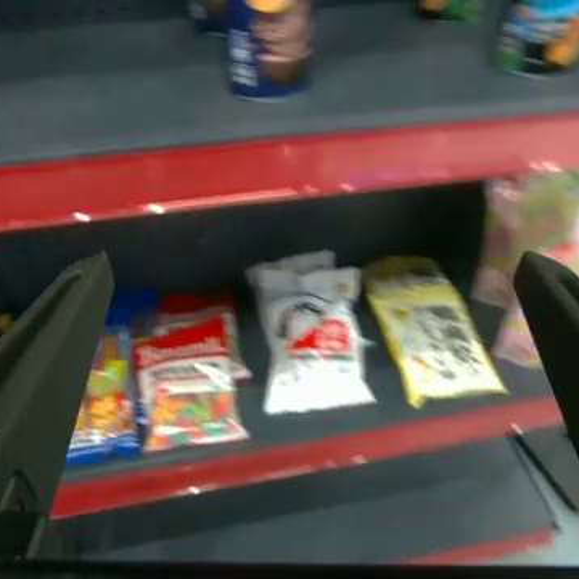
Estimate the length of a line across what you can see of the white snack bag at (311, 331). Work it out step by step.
True size ≈ 13.6 cm
Edge pixels: (265, 337), (358, 326)
Size in the image = √((358 − 265)² + (337 − 326)²) = 94 px
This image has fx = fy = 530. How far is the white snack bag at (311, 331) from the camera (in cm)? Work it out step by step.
Distance from the camera = focal length × true size / size in the image = 530 × 13.6 / 94 = 76.7 cm
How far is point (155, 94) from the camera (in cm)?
42.4
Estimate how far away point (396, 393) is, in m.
0.723
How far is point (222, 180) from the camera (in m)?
0.362
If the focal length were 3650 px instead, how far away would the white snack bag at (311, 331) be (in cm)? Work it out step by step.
Distance from the camera = focal length × true size / size in the image = 3650 × 13.6 / 94 = 528.1 cm
